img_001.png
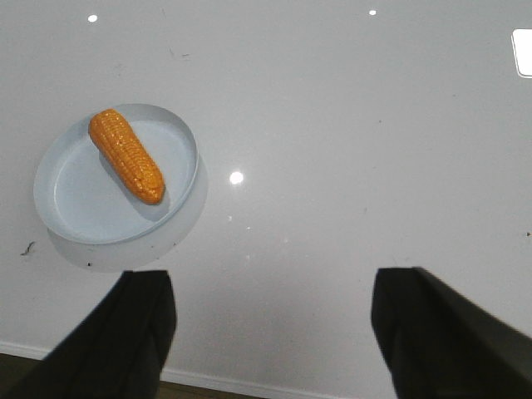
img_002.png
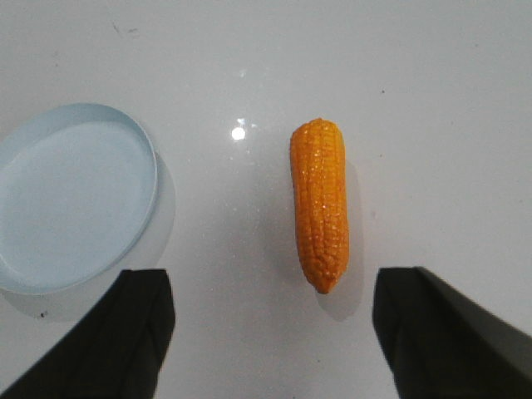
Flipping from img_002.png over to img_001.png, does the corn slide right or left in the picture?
left
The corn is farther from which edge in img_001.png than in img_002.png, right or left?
right
